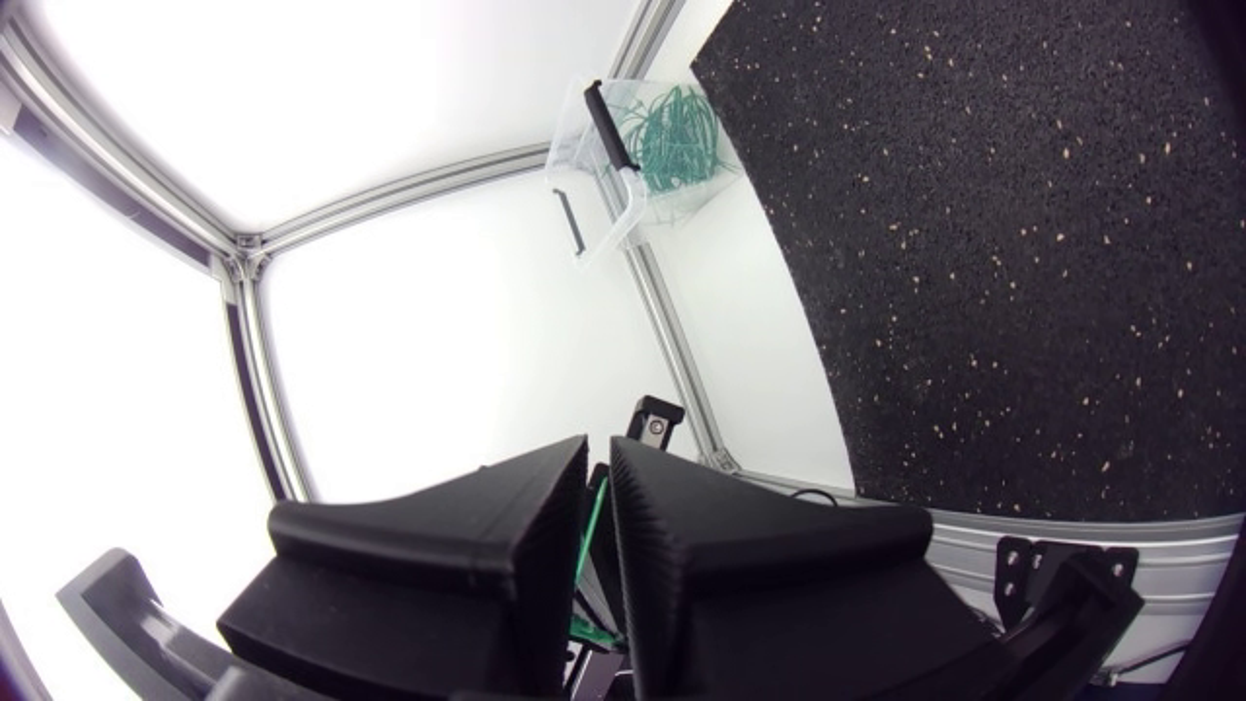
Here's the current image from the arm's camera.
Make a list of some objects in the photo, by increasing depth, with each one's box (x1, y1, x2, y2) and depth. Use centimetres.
1. clear plastic bin: [545, 80, 742, 267]; 52.6 cm
2. green cable bundle: [619, 86, 732, 195]; 53.1 cm

